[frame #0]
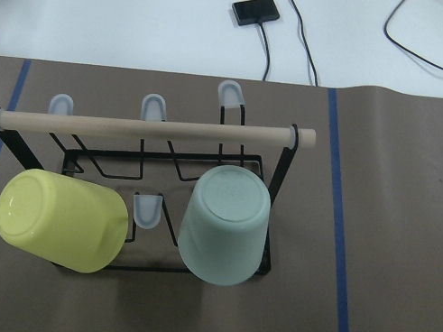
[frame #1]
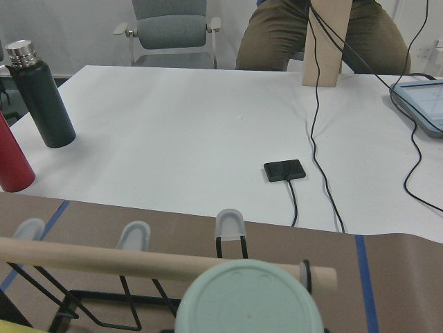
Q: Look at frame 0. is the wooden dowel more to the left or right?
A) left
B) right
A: A) left
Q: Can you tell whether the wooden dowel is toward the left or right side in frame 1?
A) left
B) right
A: A) left
